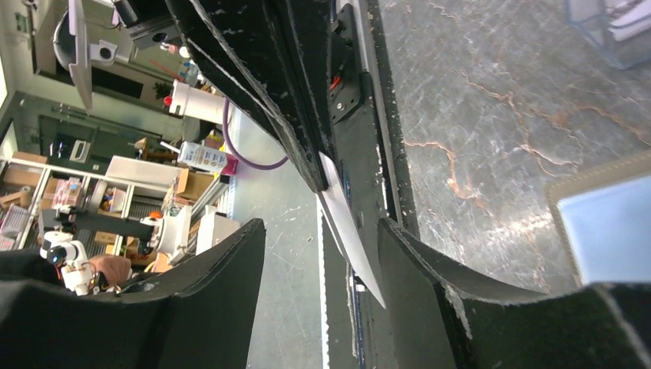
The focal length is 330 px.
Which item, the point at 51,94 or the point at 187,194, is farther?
the point at 51,94

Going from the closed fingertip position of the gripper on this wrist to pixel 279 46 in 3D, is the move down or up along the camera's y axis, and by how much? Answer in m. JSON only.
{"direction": "up", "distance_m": 0.060}

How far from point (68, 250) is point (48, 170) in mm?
3278

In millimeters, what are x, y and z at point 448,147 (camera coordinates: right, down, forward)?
(114, -35, 303)

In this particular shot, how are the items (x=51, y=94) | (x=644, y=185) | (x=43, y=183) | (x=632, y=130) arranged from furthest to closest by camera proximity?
(x=51, y=94) → (x=43, y=183) → (x=632, y=130) → (x=644, y=185)

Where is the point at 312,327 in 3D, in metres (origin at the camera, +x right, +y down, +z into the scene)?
(-0.014, 0.174, 0.408)

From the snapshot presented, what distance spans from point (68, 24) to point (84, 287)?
56.3 centimetres

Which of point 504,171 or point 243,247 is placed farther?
point 504,171

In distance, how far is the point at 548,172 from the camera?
0.228 m

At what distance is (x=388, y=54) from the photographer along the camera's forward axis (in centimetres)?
41.2

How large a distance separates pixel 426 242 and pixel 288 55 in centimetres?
24.0

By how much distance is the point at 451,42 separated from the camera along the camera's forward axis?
330mm

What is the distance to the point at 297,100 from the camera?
0.113m

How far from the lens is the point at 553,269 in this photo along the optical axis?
8.37 inches

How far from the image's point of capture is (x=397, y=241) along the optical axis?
0.371 feet

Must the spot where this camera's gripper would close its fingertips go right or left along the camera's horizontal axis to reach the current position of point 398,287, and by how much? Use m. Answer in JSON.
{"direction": "right", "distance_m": 0.026}

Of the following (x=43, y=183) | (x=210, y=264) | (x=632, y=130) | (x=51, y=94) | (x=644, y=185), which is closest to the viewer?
(x=210, y=264)

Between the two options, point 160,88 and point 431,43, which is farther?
point 160,88

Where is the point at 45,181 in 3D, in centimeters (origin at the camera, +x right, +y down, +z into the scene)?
(-268.1, -4.7, 316.2)

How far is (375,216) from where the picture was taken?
0.361 metres

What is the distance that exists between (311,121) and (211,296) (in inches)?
2.72

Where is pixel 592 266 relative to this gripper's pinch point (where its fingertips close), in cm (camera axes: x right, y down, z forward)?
(15.4, 2.9, 3.7)

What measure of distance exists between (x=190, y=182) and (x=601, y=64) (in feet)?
10.826

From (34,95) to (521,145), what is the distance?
5.468 m

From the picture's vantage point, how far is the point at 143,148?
4473 mm

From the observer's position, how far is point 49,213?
31.80 inches

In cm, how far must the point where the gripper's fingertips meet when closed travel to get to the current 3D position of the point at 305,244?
32.3
